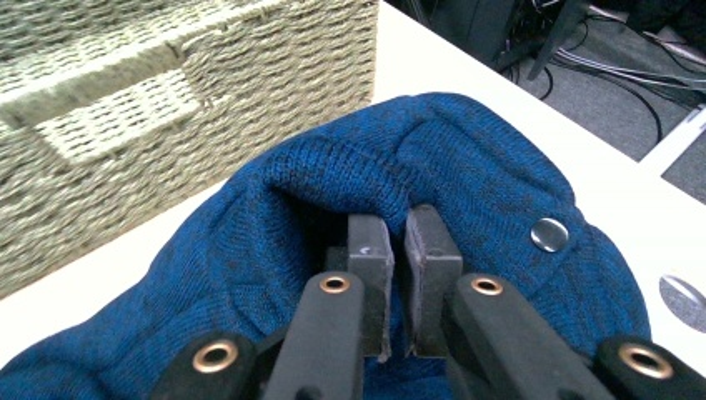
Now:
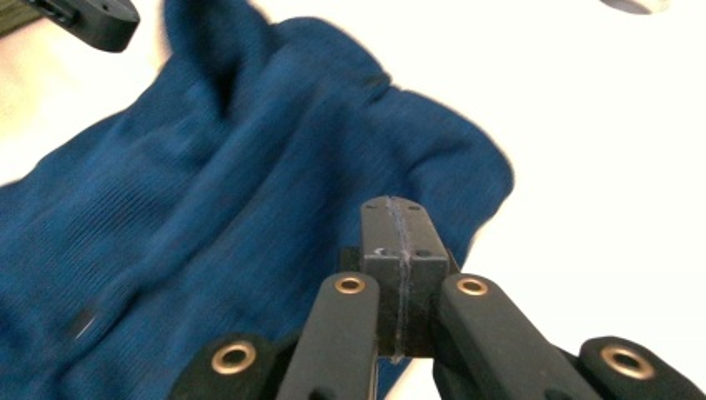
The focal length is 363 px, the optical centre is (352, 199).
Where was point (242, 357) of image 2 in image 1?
on the gripper
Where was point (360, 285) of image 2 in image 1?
on the gripper
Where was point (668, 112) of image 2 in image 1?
out of view
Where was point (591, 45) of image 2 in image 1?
hidden
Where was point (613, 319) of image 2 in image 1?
out of view
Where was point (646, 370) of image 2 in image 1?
on the gripper
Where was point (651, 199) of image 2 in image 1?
out of view
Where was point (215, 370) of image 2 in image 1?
on the gripper
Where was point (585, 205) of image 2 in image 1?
out of view
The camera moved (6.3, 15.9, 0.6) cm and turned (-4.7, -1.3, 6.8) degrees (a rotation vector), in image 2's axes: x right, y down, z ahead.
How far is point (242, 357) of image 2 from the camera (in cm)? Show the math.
Match in image 1: it moves with the camera, so can't triangulate
Estimated depth: about 5.9 cm
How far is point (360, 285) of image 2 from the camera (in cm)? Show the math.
Match in image 1: it moves with the camera, so can't triangulate
Estimated depth: about 7.1 cm
